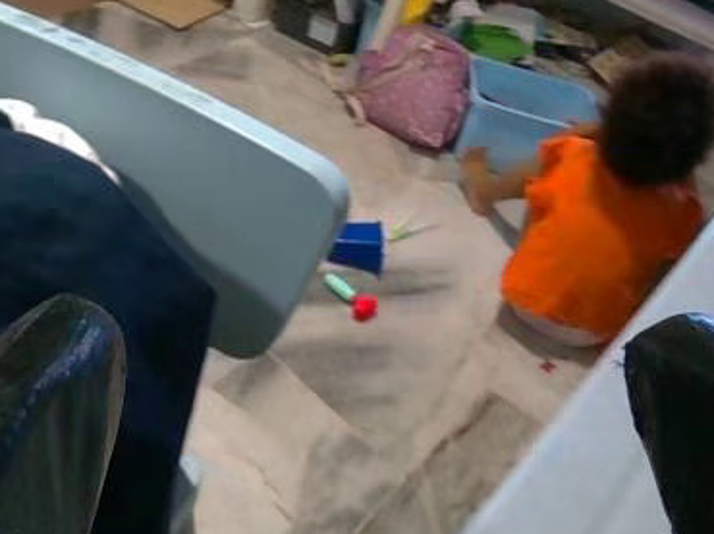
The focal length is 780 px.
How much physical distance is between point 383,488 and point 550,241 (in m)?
0.46

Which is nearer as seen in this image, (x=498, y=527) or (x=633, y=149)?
(x=498, y=527)

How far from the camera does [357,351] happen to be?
1.14 metres

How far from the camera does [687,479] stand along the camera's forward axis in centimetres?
9.0

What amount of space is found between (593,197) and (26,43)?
0.86m

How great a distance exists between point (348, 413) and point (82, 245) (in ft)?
2.49

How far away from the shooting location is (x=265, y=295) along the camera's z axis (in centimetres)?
51.2

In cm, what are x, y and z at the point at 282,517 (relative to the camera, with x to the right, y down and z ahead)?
(-9.0, 30.8, 93.4)

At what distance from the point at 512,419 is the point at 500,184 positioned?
0.45 m

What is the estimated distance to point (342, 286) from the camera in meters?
1.22

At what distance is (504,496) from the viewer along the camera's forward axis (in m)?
0.22

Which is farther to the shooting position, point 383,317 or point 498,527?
point 383,317

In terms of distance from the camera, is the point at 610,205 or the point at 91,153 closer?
the point at 91,153

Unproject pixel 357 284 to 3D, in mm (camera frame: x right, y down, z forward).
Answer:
(3, 29, 1236)

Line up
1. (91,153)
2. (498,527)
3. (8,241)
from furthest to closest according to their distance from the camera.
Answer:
(91,153), (8,241), (498,527)

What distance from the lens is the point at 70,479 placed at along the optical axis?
0.260 ft

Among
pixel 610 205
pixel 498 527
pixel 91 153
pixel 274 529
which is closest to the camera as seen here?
pixel 498 527

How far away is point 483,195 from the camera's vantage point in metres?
1.41

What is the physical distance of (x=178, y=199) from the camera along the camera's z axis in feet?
1.67

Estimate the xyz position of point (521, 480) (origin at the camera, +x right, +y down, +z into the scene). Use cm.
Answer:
(4.8, 6.2, 22.3)

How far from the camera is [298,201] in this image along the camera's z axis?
479mm

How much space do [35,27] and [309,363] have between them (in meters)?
0.67
